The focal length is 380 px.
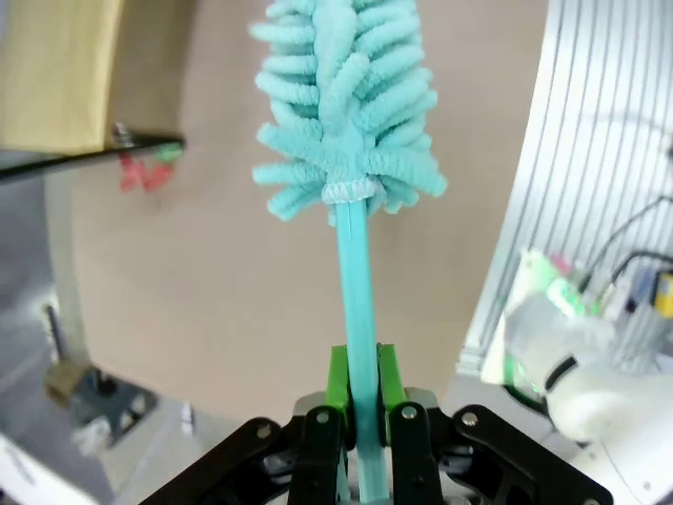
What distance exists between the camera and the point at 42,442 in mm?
2147

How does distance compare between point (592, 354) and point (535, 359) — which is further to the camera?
point (535, 359)

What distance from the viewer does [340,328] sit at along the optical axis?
1.612ft

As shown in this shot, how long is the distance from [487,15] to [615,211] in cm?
40.3

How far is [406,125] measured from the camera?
107mm

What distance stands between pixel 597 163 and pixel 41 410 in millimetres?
3277

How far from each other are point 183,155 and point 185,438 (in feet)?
6.155

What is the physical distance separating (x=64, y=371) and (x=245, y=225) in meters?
1.990

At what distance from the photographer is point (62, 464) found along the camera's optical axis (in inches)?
86.17

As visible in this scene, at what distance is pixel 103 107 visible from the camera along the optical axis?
0.268 meters

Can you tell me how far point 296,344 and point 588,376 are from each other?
38.3 centimetres

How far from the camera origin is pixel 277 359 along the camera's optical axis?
517mm

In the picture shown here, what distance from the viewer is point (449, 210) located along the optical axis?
0.427 m

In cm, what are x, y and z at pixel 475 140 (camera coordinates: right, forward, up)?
(15.2, 39.7, 13.3)

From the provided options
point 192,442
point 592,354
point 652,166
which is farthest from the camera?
point 192,442

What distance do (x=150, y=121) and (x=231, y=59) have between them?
5.31 inches

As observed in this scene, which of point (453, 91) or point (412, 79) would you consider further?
point (453, 91)

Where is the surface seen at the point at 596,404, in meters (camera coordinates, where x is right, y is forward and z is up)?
(0.295, 0.346, -0.167)

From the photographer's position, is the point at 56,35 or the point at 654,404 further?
the point at 654,404

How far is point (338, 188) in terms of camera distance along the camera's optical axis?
0.330 ft

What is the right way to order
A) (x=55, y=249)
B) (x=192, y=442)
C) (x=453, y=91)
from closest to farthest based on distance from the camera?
(x=453, y=91), (x=55, y=249), (x=192, y=442)

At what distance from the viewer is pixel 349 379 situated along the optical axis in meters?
0.118

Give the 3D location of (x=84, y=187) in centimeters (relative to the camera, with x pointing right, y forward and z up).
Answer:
(-37.8, 47.0, 10.5)
